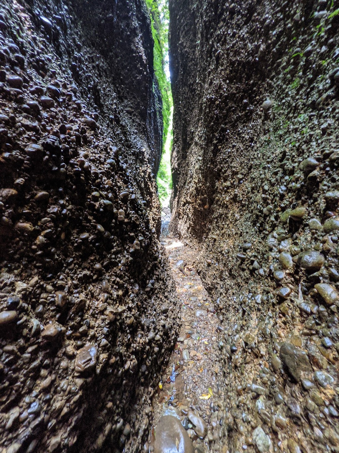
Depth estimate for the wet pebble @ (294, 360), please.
Around 585mm.
